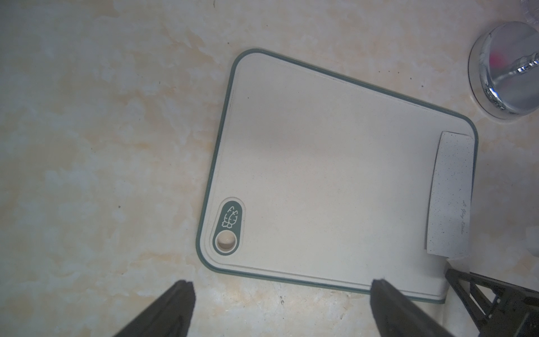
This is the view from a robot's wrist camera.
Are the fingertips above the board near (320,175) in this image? no
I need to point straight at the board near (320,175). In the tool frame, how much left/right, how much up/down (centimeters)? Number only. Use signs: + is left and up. (-7.0, -3.7)
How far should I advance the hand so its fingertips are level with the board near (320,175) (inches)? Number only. 6.9
